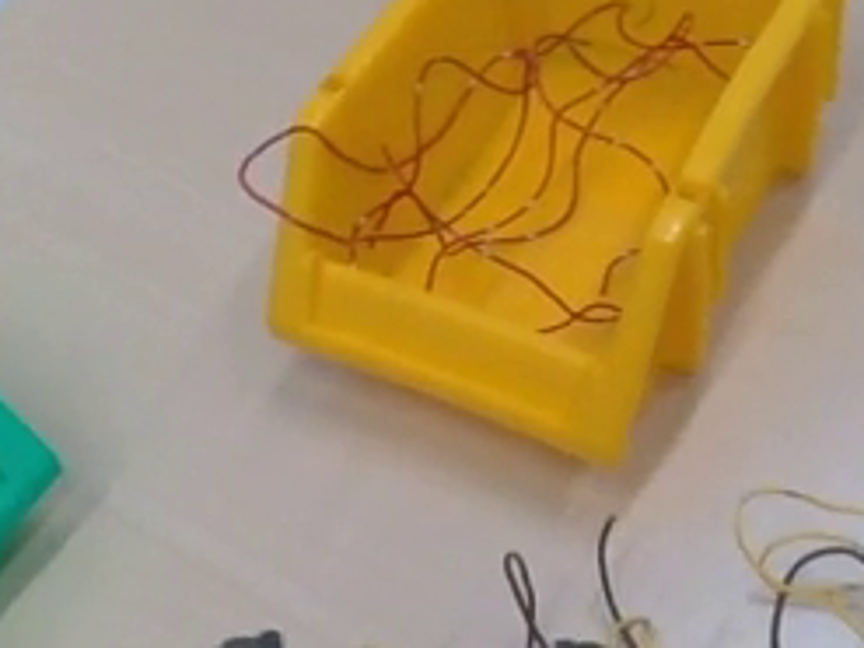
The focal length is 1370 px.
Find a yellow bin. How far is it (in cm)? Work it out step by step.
Position in the image: (459, 338)
Endpoints: (362, 41), (760, 203)
Size in the image = √((760 − 362)² + (203 − 41)²) = 430 px
True size ≈ 13.2 cm
Depth = focal length × true size / size in the image = 1370 × 13.2 / 430 = 42.1 cm
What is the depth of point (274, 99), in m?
0.513
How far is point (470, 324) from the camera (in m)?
0.389
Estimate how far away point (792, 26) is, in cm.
38.6
